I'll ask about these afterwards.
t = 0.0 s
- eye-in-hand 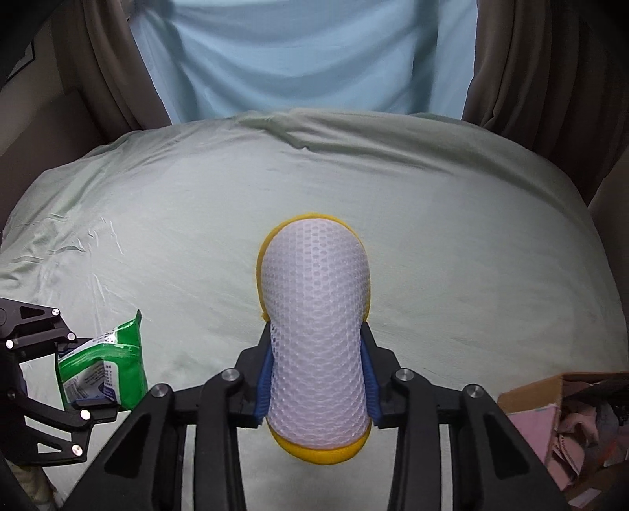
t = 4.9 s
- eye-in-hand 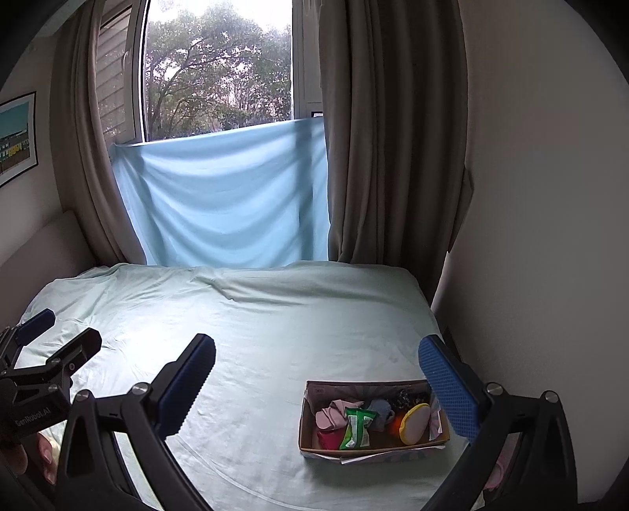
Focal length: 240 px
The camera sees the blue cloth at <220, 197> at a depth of 1094 mm.
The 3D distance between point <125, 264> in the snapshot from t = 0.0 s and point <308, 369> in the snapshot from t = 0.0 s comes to 383 mm.
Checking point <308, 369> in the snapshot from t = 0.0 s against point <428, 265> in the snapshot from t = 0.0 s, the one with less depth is point <308, 369> in the snapshot from t = 0.0 s.
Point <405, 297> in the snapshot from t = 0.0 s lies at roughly 251 mm from the camera.
